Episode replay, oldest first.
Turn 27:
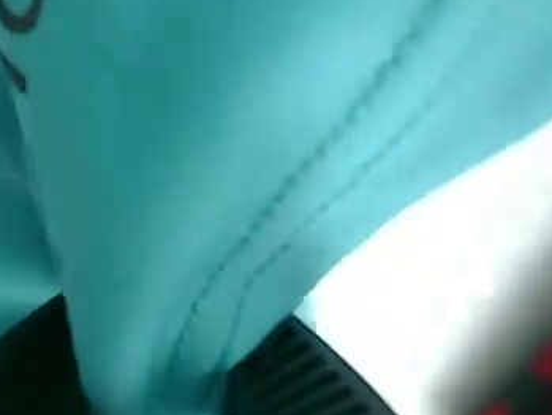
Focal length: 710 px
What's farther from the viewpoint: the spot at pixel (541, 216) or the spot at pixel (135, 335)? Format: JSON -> {"value": "spot at pixel (541, 216)"}
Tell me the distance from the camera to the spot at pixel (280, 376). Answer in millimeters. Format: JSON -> {"value_mm": 105}
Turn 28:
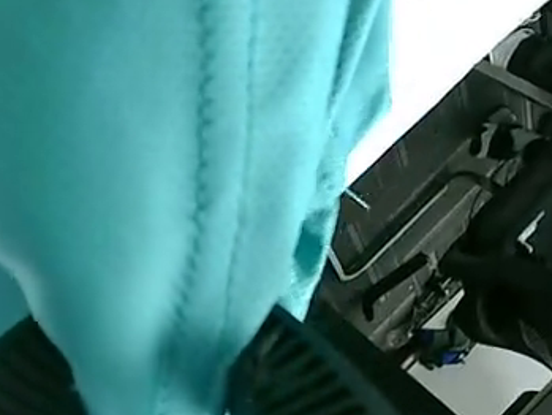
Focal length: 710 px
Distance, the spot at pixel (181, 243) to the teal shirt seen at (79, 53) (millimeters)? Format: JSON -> {"value_mm": 30}
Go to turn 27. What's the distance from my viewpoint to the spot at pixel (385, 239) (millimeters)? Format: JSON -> {"value_mm": 196}
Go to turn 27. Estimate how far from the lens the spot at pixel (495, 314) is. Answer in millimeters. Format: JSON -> {"value_mm": 209}
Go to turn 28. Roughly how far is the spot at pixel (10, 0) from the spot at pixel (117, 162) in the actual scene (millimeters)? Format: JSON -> {"value_mm": 24}
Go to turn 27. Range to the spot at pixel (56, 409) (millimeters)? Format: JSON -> {"value_mm": 95}
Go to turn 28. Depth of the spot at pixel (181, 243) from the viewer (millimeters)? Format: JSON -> {"value_mm": 100}
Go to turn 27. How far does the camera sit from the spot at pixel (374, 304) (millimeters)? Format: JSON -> {"value_mm": 205}
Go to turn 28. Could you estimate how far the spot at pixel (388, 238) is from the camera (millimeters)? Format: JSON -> {"value_mm": 2137}
